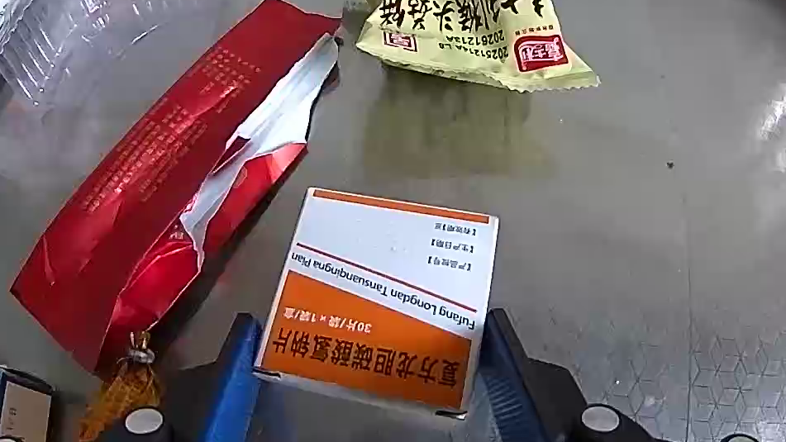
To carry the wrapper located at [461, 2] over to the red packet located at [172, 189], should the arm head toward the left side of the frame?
Yes.
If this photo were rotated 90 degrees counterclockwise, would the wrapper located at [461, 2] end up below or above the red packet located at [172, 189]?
Above.
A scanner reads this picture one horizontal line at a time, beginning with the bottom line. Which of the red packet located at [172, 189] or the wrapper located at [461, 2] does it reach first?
The red packet.
